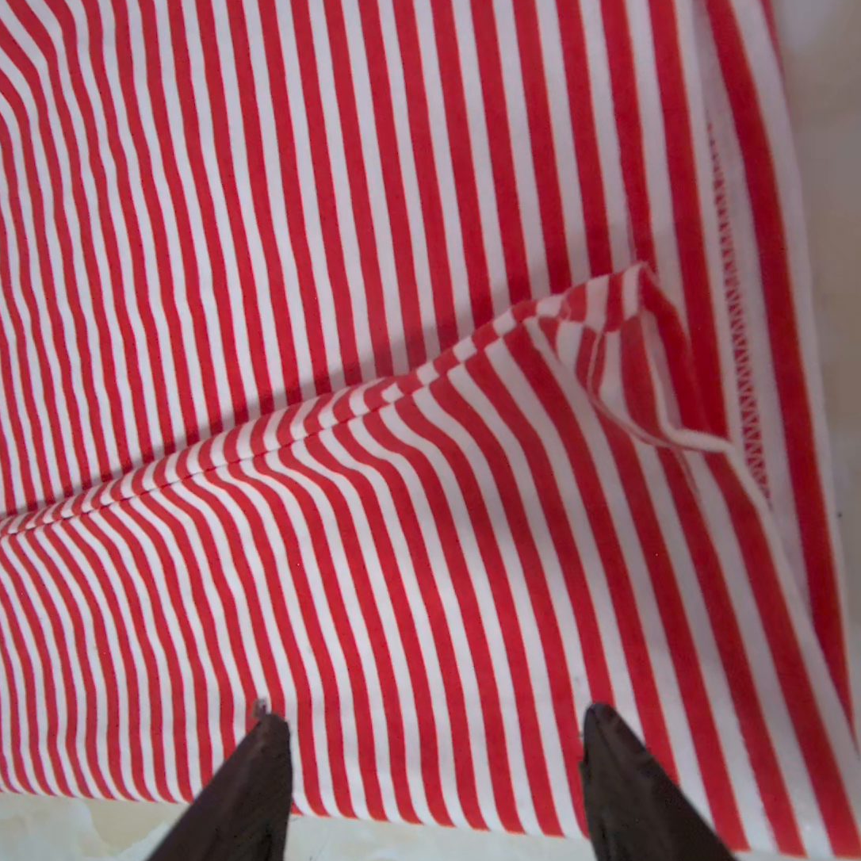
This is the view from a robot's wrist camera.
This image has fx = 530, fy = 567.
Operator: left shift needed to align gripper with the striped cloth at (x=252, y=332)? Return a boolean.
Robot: true
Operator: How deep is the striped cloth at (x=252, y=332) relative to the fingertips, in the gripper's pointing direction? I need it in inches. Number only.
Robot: 3.5
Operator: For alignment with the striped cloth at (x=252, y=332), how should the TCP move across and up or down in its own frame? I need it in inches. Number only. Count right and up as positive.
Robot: -2.2, 1.8
